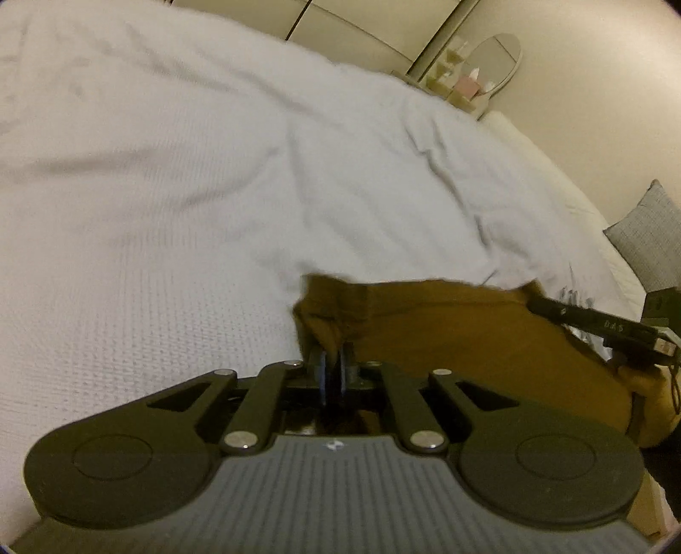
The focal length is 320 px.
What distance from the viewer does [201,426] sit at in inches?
2.40

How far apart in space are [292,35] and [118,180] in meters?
1.925

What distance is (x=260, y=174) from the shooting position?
0.822ft

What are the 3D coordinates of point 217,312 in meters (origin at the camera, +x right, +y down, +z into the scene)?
(-0.060, 0.020, 0.149)

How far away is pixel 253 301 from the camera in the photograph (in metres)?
0.166

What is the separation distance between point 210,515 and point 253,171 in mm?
247

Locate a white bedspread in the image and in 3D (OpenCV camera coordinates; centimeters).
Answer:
(213, 171), at (-9.5, -7.7, 21.8)

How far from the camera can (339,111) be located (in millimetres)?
464

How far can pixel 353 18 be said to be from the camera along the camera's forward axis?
147.9 centimetres

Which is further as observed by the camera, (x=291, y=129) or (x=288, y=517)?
(x=291, y=129)

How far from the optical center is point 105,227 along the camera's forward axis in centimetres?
13.6

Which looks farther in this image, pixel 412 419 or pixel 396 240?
pixel 396 240

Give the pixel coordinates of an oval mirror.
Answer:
[495,60]

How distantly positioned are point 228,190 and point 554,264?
54.9 cm

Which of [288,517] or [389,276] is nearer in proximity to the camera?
[288,517]

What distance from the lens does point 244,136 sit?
0.894ft

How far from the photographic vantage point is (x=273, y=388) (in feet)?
0.272

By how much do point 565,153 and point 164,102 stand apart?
161.9 centimetres

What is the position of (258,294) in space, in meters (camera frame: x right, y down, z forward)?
(-0.044, 0.012, 0.172)

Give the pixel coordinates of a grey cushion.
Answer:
(651, 243)
